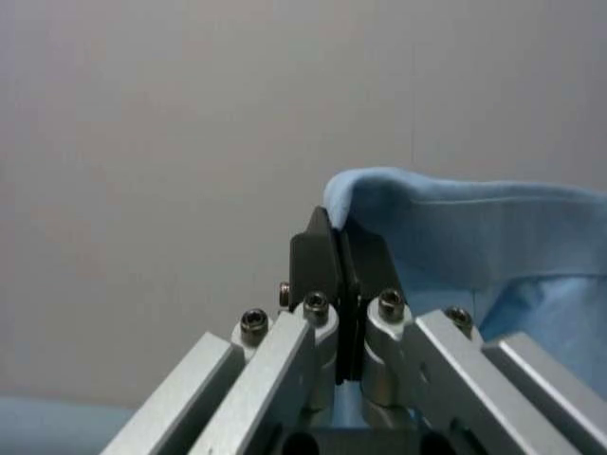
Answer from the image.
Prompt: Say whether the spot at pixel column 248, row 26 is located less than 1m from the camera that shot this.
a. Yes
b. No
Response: a

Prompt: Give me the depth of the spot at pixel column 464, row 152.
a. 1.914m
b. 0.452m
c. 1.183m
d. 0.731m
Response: d

